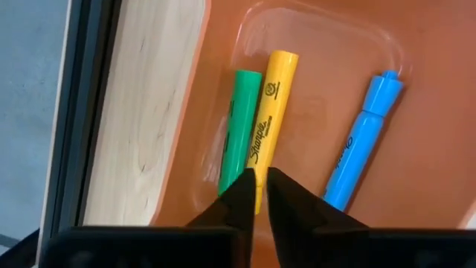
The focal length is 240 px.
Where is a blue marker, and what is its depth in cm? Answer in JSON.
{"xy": [385, 85], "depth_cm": 15.3}
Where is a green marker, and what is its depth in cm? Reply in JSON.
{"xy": [247, 78], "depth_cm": 15.8}
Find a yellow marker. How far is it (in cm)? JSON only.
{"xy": [283, 59], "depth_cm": 15.3}
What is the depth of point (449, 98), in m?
0.129
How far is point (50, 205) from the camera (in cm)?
18.8
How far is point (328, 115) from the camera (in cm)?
17.3
